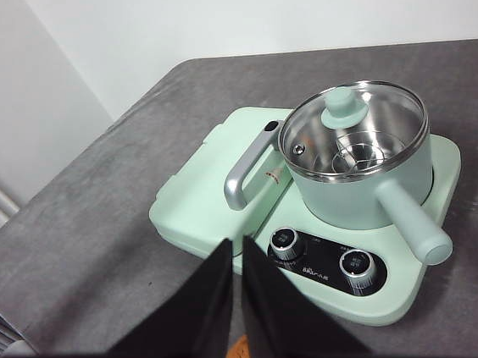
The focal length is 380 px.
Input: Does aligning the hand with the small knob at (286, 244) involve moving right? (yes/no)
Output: yes
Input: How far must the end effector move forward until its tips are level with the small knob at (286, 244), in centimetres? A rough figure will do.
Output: 26
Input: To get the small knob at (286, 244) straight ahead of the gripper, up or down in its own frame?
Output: down
